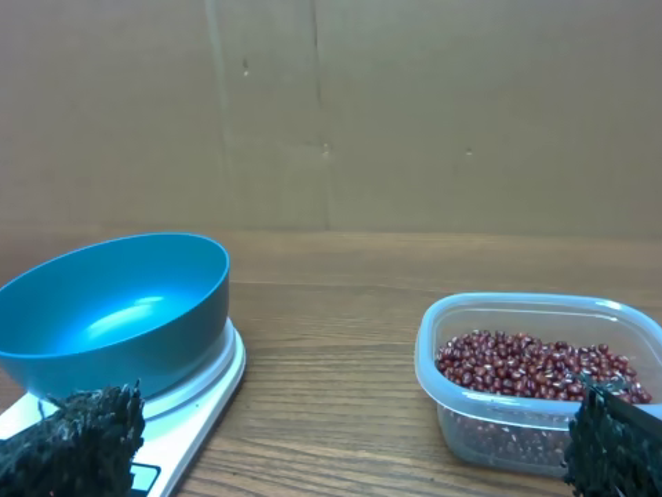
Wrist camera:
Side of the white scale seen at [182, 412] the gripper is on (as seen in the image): right
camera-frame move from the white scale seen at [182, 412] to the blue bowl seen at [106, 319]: 3.6 inches to the left, 2.1 inches up and 2.6 inches forward
